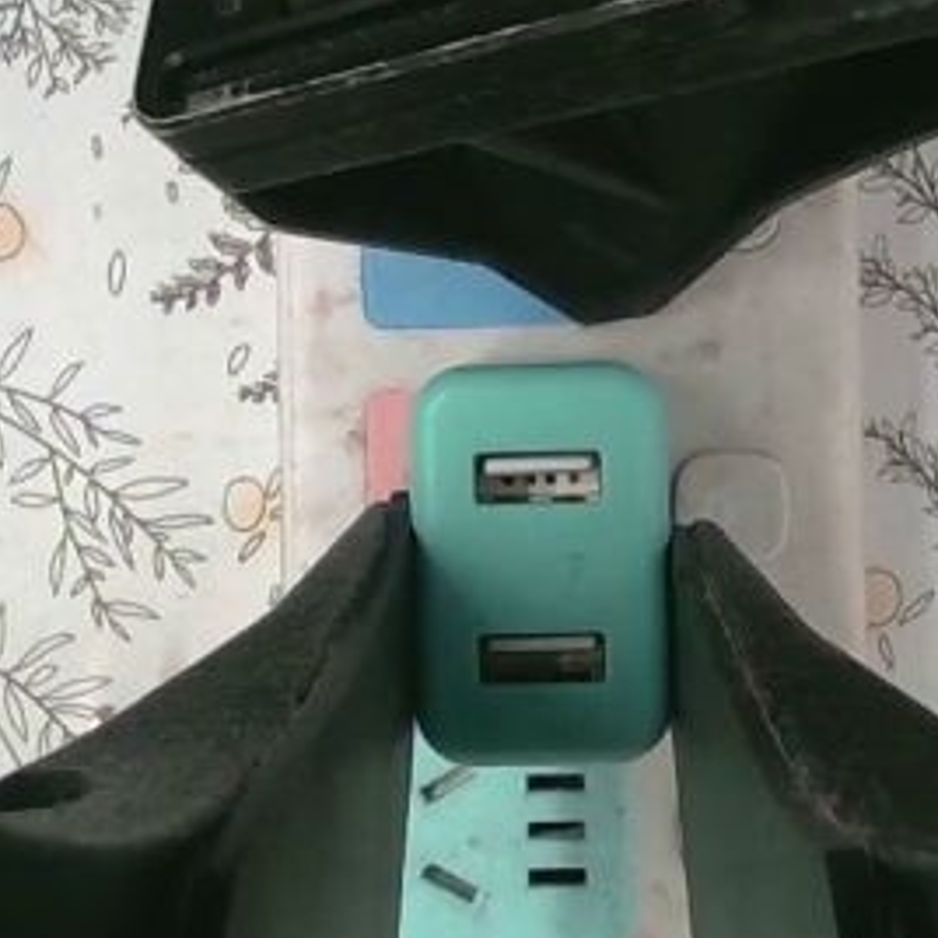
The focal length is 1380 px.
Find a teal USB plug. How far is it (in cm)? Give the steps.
Position in the image: (537, 463)
Endpoints: (540, 365), (540, 764)
Apparent size = 764 - 365 = 399 px
Physical size ~ 3.9 cm
Depth = focal length * physical size / apparent size = 1380 * 3.9 / 399 = 13.5 cm
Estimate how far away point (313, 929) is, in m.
0.075
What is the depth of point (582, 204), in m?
0.149
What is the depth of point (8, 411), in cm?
21.2
